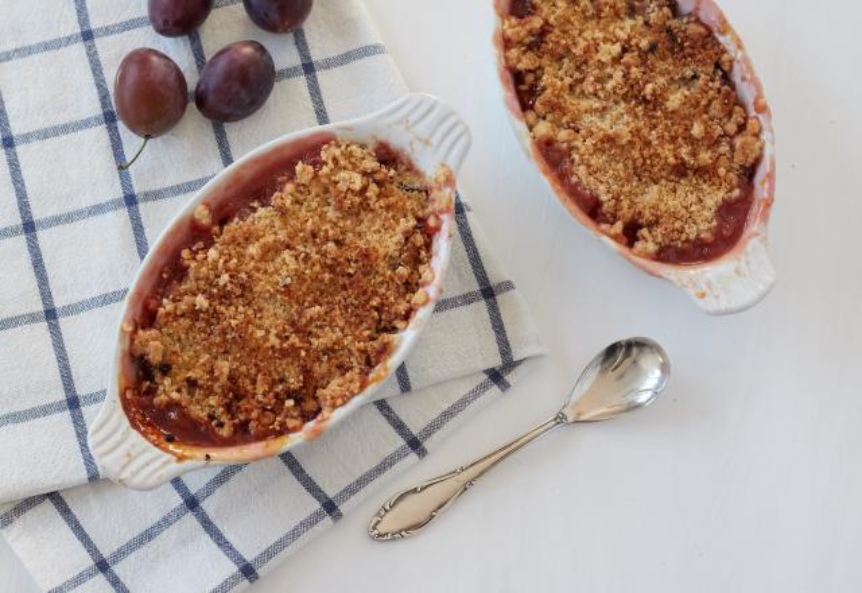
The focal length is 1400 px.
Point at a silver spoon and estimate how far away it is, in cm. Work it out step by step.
Position in the image: (586, 403)
Opposite edges: (371, 535), (664, 352)
Size in pixels = √((664 − 371)² + (535 − 352)²) = 345 px
Real size ≈ 15.0 cm
Distance from the camera = focal length × real size / size in pixels = 1400 × 15.0 / 345 = 60.9 cm
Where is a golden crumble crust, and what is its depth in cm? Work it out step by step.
Position in the image: (292, 298)
Opposite edges: (160, 427), (419, 174)
Size in pixels = √((419 − 160)² + (427 − 174)²) = 362 px
Real size ≈ 14.4 cm
Distance from the camera = focal length × real size / size in pixels = 1400 × 14.4 / 362 = 55.7 cm
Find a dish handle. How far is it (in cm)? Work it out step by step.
Position in the image: (131, 452)
Opposite edges: (93, 422), (169, 480)
Size in pixels = √((169 − 93)² + (480 − 422)²) = 96 px
Real size ≈ 3.6 cm
Distance from the camera = focal length × real size / size in pixels = 1400 × 3.6 / 96 = 52.5 cm
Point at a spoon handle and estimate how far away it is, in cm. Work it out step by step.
Position in the image: (442, 491)
Opposite edges: (371, 535), (563, 415)
Size in pixels = √((563 − 371)² + (535 − 415)²) = 226 px
Real size ≈ 9.7 cm
Distance from the camera = focal length × real size / size in pixels = 1400 × 9.7 / 226 = 60.1 cm
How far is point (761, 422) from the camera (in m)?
0.62
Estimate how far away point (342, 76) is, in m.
0.61
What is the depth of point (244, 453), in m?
0.54
